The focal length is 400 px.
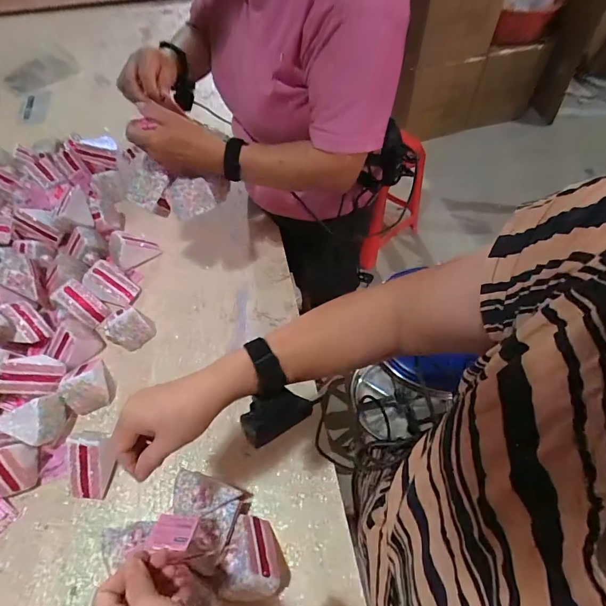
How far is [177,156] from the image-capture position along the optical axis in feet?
1.90

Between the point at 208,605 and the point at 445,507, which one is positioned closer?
the point at 445,507

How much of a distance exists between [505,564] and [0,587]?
62.4 cm

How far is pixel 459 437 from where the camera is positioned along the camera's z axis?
256mm

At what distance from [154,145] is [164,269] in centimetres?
28.1

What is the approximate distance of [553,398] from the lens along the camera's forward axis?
0.21m

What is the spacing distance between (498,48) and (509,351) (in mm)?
2103

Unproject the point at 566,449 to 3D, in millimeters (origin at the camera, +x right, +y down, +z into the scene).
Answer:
(129, 72, 194)

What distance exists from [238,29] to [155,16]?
0.90 meters

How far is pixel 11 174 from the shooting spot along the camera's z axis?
0.90 metres

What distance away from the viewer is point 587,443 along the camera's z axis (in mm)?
188

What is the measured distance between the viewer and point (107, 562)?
470 millimetres

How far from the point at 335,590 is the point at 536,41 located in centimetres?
235.8

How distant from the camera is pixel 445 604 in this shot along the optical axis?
254mm

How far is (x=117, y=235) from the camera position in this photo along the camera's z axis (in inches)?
29.72

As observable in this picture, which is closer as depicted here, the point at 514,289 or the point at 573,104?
the point at 514,289

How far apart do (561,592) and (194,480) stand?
44.8cm

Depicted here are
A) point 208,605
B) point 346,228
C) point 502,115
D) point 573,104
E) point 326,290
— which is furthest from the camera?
point 502,115

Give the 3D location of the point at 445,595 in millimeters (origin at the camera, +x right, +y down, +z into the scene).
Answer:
(92, 188, 255)

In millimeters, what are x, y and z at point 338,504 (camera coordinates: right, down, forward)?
(50, 281, 552)

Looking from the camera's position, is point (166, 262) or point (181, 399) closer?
point (181, 399)

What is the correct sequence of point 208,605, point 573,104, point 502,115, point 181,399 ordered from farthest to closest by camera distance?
point 502,115
point 573,104
point 208,605
point 181,399

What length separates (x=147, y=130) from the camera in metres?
0.55
